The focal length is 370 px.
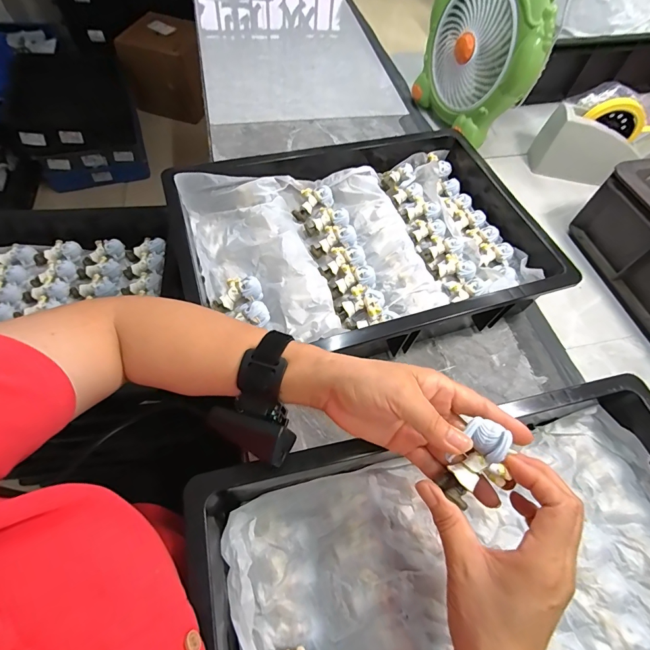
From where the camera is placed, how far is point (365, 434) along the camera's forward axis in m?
0.277

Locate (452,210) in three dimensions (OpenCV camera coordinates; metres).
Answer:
(0.177, -0.158, 0.506)

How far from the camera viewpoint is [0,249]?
0.574 m

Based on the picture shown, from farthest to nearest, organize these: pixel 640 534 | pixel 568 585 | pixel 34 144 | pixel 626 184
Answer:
pixel 34 144 > pixel 626 184 > pixel 640 534 > pixel 568 585

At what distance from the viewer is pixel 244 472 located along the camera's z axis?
11.31 inches

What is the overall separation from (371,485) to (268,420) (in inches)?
5.02

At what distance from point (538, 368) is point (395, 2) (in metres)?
1.053

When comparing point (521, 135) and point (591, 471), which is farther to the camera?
point (521, 135)

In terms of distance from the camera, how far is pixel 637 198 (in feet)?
1.506

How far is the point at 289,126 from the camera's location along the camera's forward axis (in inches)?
25.71

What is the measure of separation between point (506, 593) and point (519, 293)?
0.281 m

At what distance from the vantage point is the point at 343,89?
2.283 ft

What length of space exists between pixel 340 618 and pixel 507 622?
0.481 ft

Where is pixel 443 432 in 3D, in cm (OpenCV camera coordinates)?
(7.8, 7.1, 24.0)

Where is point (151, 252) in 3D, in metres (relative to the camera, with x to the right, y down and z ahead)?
(-0.267, -0.111, 0.563)

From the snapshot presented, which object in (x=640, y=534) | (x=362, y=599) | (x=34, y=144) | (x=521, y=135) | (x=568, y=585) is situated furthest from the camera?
(x=34, y=144)

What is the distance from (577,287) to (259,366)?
475mm

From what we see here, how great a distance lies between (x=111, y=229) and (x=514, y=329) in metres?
0.611

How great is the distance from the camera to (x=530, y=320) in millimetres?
481

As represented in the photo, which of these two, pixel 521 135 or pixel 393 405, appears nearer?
pixel 393 405

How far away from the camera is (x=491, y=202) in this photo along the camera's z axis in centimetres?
52.0

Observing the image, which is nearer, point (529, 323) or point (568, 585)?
point (568, 585)

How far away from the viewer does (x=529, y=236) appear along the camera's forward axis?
1.610 feet
